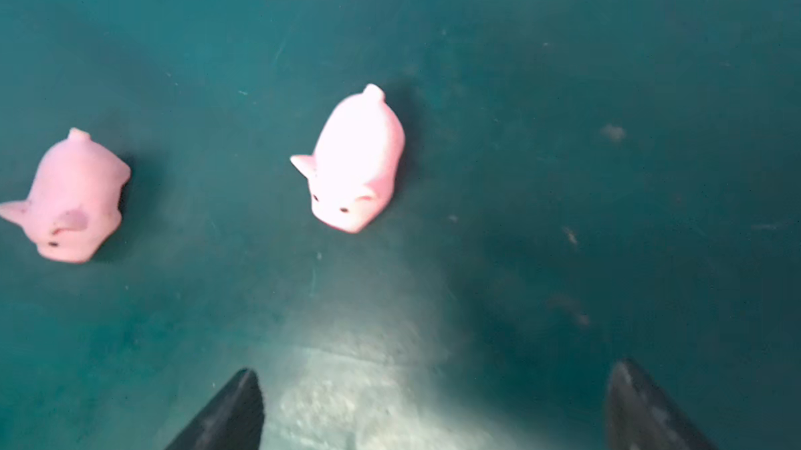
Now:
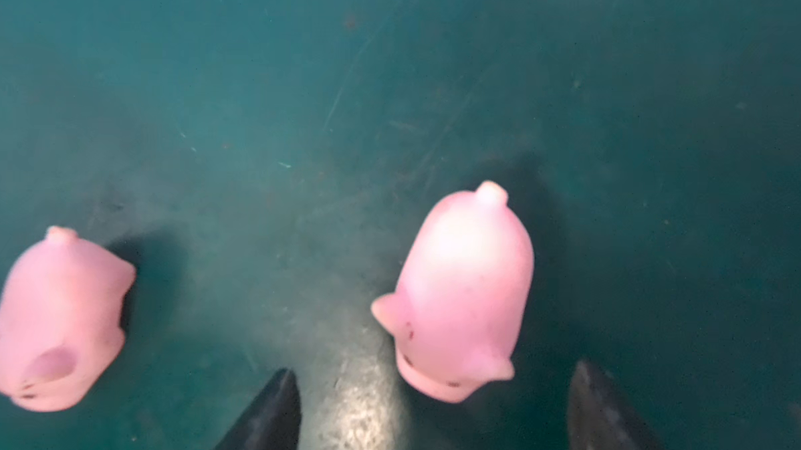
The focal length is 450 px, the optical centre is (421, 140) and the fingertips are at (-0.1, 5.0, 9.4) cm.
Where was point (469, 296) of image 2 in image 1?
[354, 154]
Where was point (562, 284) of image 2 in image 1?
[427, 161]
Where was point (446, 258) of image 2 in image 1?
[341, 131]
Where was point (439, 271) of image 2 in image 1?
[336, 139]
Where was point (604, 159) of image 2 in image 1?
[459, 80]
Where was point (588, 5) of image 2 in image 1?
out of view
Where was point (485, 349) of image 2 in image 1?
[366, 191]
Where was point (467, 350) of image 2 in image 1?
[351, 184]
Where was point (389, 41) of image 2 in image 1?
[320, 6]
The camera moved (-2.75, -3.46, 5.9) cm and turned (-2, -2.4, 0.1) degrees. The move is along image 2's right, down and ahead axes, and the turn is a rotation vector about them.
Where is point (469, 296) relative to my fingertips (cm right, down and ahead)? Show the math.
Same point in image 1: (354, 154)
Lens distortion: small
Without the rotation = (354, 154) rotated by (2, 2.4, -0.1) degrees = (373, 138)
Disparity in y = 138 − 296 = -158 px
Pixels from centre = 138 − 140 = -2 px
Depth = (focal length × move down − pixels from centre × move ahead) / disparity = (450 × (-3.46) − (-2) × 5.9) / (-158) = (-1557 − (-11.8)) / (-158) = -1545.2 / (-158) = 9.8 cm
Right of the camera ≈ 1.1 cm
Down from the camera ≈ 3.2 cm
Offset = (right, down, depth) − fingertips = (1.1, 3.2, 9.8) − (-0.1, 5.0, 9.4) = (1.2, -1.8, 0.4) cm
Between the fingers? maybe
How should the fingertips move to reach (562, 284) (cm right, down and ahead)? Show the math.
Same point in image 1: (427, 161)
Lens distortion: small
Without the rotation = (427, 161) rotated by (2, 2.4, -0.1) degrees = (446, 145)
Disparity in y = 145 − 284 = -139 px
Pixels from centre = 145 − 140 = 5 px
Depth = (focal length × move down − pixels from centre × move ahead) / disparity = (450 × (-3.46) − 5 × 5.9) / (-139) = (-1557 − 29.5) / (-139) = -1586.5 / (-139) = 11.4 cm
Right of the camera ≈ 3.6 cm
Down from the camera ≈ 3.4 cm
Offset = (right, down, depth) − fingertips = (3.6, 3.4, 11.4) − (-0.1, 5.0, 9.4) = (3.7, -1.6, 2.0) cm
Between the fingers? no
